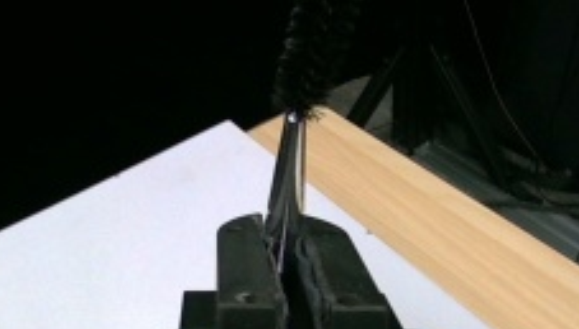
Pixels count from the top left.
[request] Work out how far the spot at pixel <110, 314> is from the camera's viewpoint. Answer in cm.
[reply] 37.1
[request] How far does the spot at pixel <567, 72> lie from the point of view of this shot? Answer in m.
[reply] 1.246
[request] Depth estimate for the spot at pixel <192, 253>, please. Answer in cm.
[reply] 41.0
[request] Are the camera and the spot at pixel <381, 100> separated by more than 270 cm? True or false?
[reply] False
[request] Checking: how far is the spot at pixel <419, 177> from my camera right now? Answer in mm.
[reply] 487
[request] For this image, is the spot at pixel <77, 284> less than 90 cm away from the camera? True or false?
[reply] True
